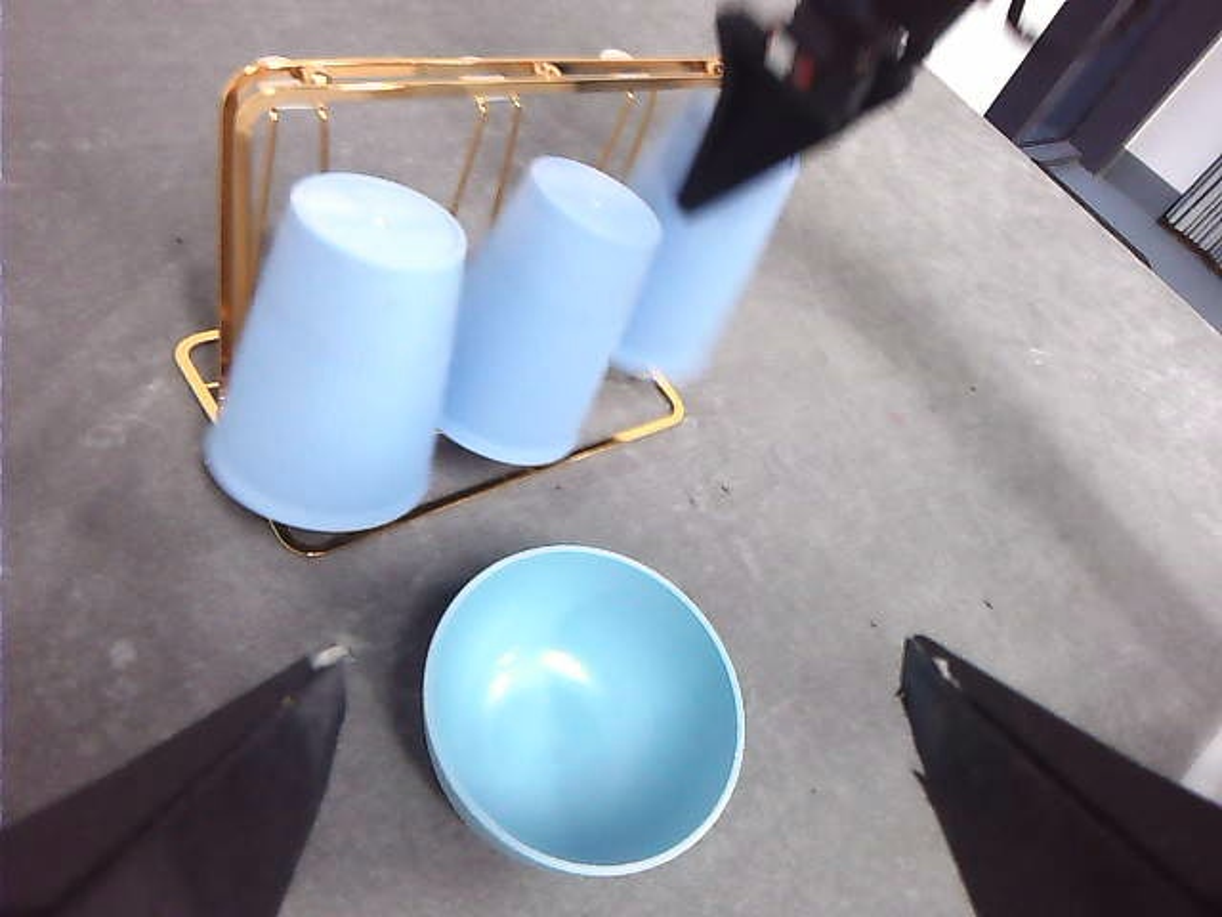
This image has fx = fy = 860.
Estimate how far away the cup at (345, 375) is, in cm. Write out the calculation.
True size ≈ 12.9 cm
Opposite edges: (295, 526), (408, 189)
Size in pixels = sqrt((408 - 295)^2 + (526 - 189)^2) = 355 px
Distance = focal length * true size / size in pixels = 860 * 12.9 / 355 = 31.3 cm
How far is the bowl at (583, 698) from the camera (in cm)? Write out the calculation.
True size ≈ 11.9 cm
Opposite edges: (424, 709), (741, 709)
Size in pixels = 741 - 424 = 317 px
Distance = focal length * true size / size in pixels = 860 * 11.9 / 317 = 32.3 cm
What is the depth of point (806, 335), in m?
0.587
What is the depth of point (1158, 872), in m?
0.071
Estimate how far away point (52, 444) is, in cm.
35.3
